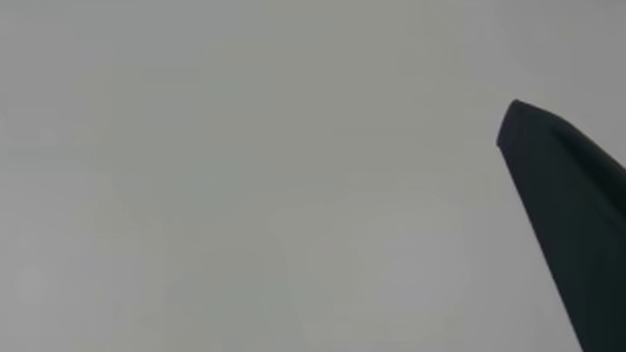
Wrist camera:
- How much extra distance from the camera does the spot at column 220, row 163 have compared with the spot at column 153, row 334? In inches, please.
- 2.6 inches.
- Which one is farther, camera-wise: the spot at column 100, row 253 or the spot at column 391, row 68?
- The spot at column 391, row 68.
- What is the range offset of the spot at column 185, row 198 behind the spot at column 120, row 294? In inches, please.
- 1.5 inches.
- what is distance of the spot at column 104, row 131 to the camera
In inches, please.
- 12.5 inches.
- What distance is there between the spot at column 120, row 294 and the spot at column 104, row 131? In inches, please.
- 3.8 inches.
